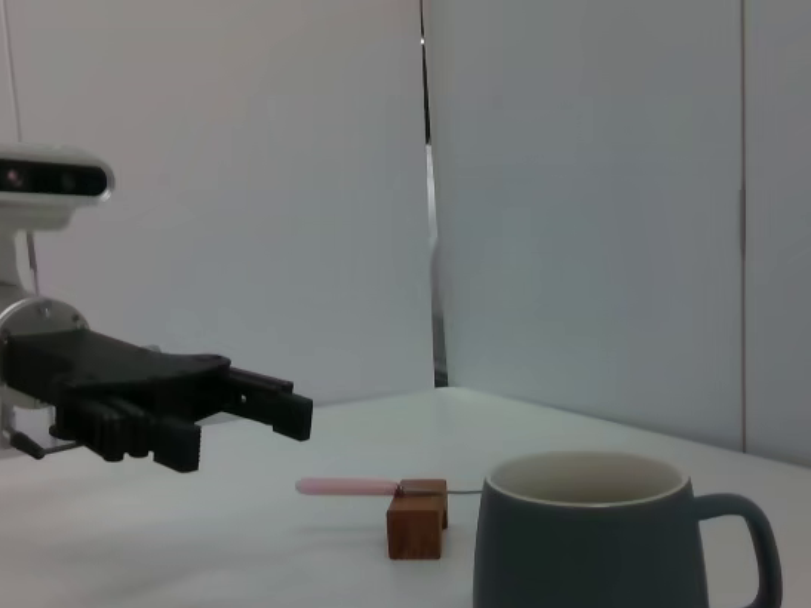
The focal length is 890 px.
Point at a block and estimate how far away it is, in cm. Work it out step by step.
Position in the image: (415, 515)
Opposite edges: (387, 519), (447, 519)
Span in the image = 447 − 387 = 60 px
Real span ≈ 3.5 cm
Distance from the camera = focal length × real span ÷ span in the image = 890 × 3.5 ÷ 60 = 51.9 cm
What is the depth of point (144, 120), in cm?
86.5
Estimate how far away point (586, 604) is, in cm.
32.4
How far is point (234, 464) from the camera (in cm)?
75.1
